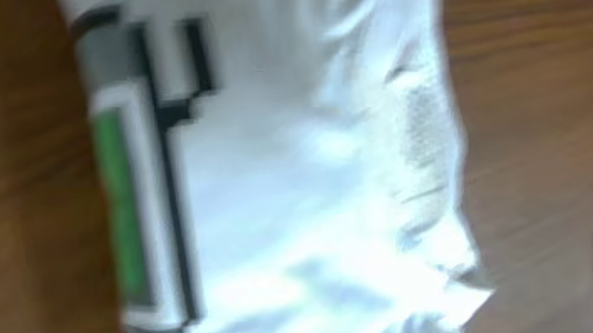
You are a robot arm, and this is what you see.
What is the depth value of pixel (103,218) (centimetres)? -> approximately 20.2 cm
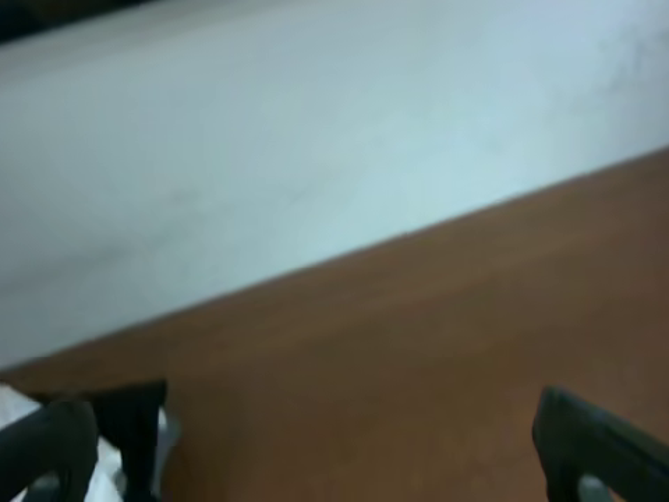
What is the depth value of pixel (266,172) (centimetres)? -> approximately 60.2 cm
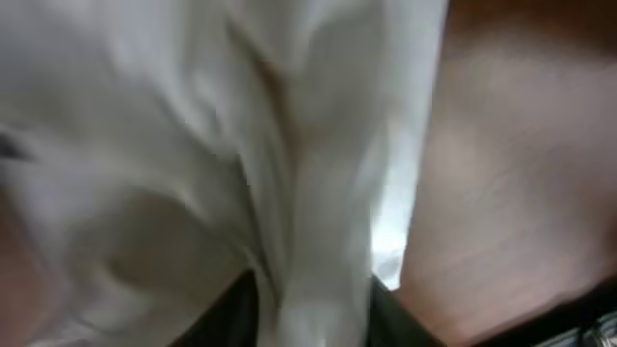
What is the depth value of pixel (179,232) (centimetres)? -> approximately 18.4 cm
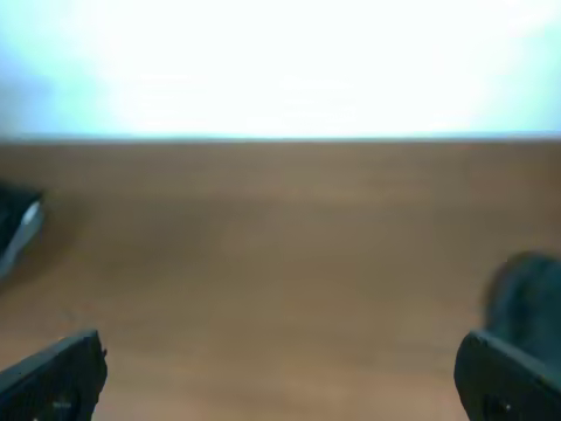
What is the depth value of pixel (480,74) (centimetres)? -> approximately 57.4 cm
